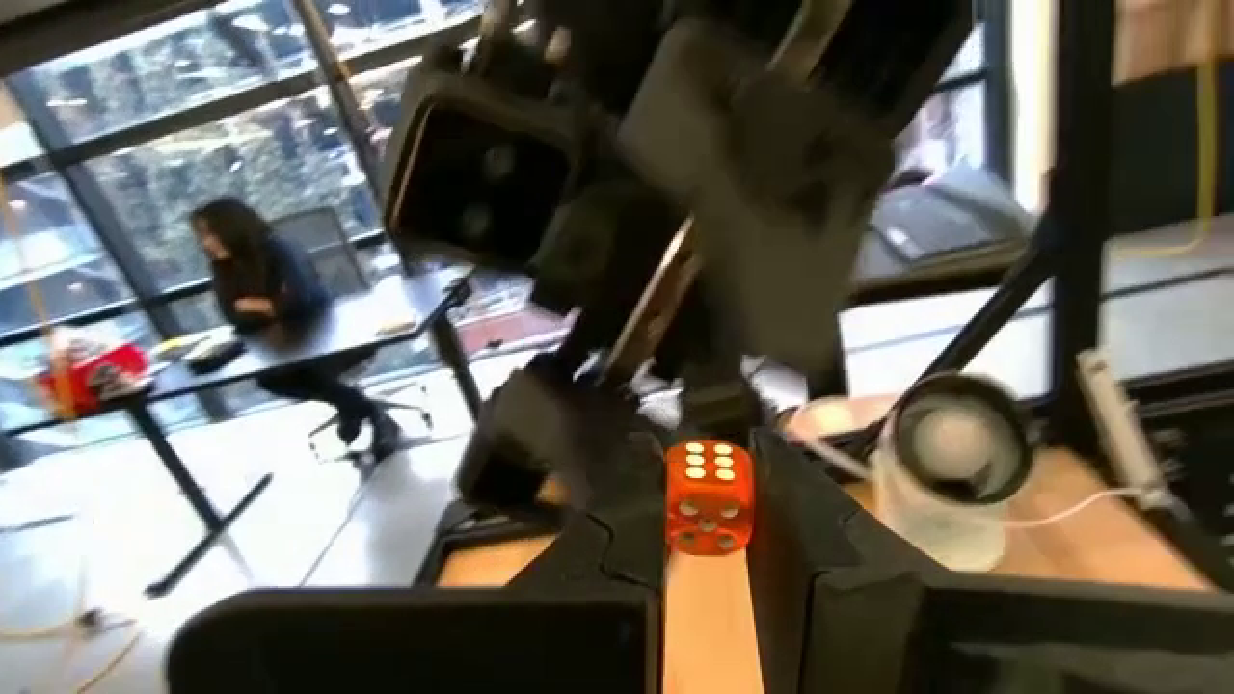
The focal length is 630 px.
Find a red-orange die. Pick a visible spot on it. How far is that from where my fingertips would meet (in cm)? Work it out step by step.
Where the fingertips would meet: at (680, 463), depth: about 11.0 cm
Red-orange die: at (700, 480), depth: about 9.6 cm
Forward = object depth - fingertip depth = 9.6 - 11.0 = -1.4 cm
Right of the fingertips: about 0.2 cm
Down from the fingertips: about 0.0 cm
Straight-line distance = sqrt(forward^2 + right^2 + down^2) = sqrt((-1.4)^2 + 0.2^2 + 0.0^2) = 1.4 cm
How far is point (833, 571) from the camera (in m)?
0.063
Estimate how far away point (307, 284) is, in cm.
286.9
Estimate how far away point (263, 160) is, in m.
3.148
